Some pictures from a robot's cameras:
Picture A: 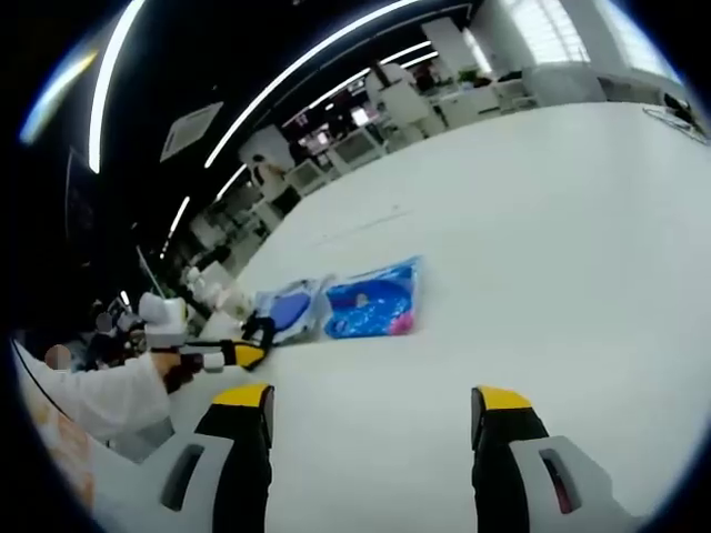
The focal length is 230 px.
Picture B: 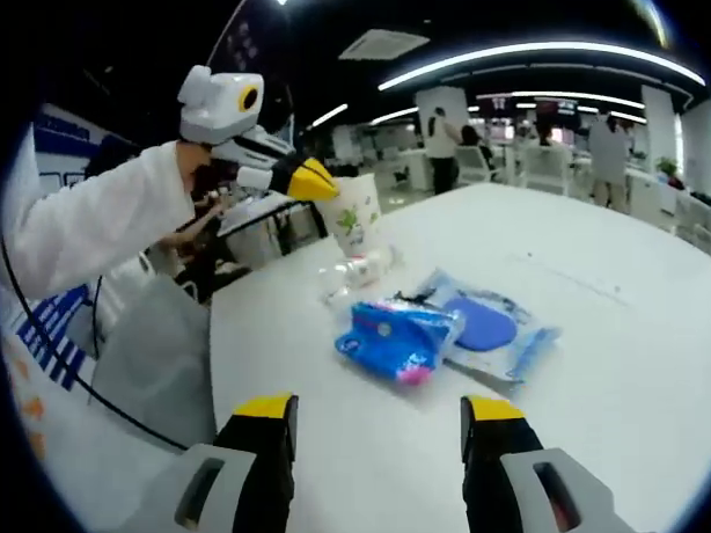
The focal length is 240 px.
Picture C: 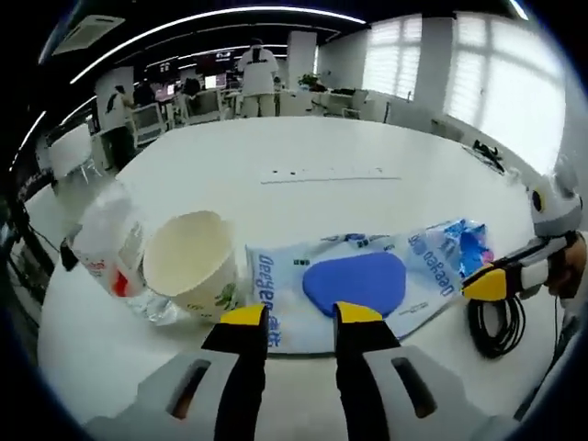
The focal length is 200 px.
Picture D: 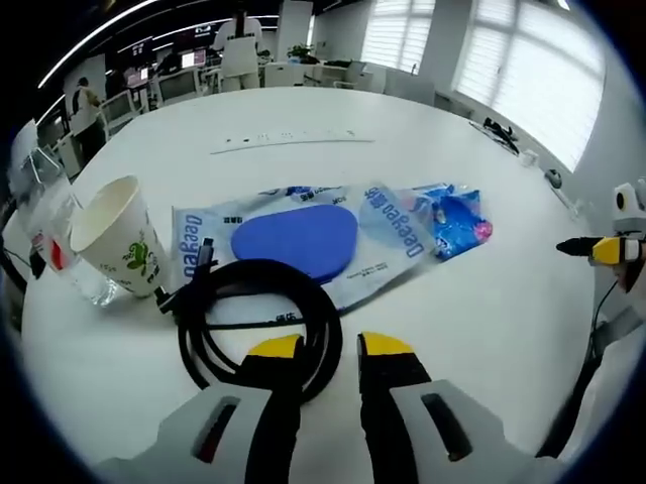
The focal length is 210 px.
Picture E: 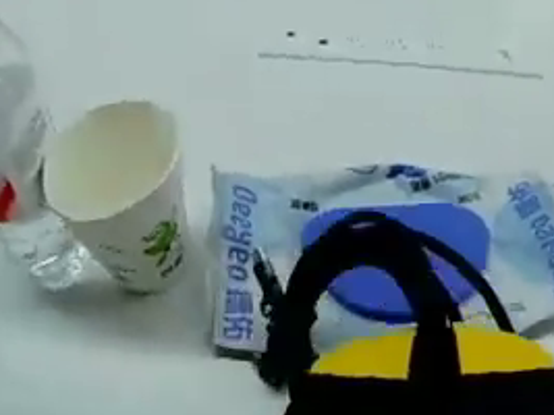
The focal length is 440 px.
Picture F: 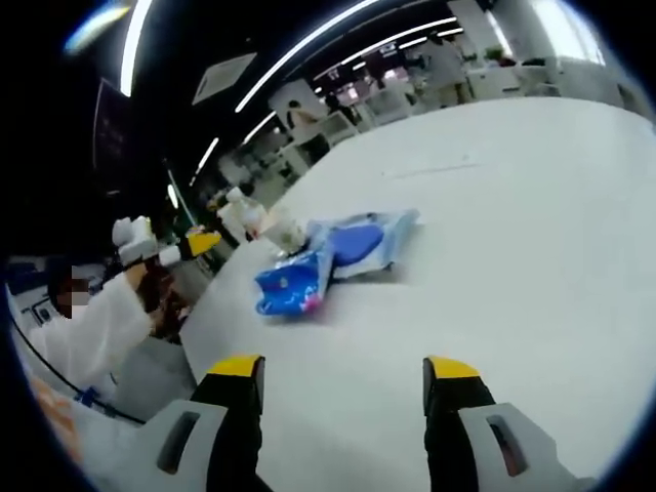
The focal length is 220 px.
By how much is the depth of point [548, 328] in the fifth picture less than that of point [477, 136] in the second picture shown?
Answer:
2005 millimeters
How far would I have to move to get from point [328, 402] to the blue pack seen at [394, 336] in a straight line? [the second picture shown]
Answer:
~109 millimeters
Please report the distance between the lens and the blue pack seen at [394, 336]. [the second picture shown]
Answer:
~273 millimeters
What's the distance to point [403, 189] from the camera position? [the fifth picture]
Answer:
~276 millimeters
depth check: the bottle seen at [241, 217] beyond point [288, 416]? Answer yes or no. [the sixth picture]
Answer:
yes
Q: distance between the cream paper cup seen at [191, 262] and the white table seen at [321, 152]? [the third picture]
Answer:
~421 millimeters
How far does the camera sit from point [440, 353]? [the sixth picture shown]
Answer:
~163 millimeters
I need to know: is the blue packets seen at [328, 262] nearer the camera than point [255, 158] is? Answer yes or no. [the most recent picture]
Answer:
yes
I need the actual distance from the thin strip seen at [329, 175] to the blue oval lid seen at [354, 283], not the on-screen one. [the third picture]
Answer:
~244 millimeters
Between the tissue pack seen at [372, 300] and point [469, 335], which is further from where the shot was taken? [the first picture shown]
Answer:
the tissue pack seen at [372, 300]
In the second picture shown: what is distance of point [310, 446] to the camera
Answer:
~197 millimeters
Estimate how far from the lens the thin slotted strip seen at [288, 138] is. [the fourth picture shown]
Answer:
~329 millimeters
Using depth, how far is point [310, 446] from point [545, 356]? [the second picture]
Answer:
~281 millimeters
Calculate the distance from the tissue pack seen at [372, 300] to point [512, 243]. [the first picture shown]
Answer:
~186 millimeters
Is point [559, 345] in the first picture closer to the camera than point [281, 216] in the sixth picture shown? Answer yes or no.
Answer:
yes
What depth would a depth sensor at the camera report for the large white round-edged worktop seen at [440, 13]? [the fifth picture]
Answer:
~455 millimeters
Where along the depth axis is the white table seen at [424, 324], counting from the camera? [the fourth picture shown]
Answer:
~152 millimeters
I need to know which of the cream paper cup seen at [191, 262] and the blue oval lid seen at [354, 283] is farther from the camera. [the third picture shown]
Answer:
the blue oval lid
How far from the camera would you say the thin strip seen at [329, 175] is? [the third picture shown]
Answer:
~371 millimeters
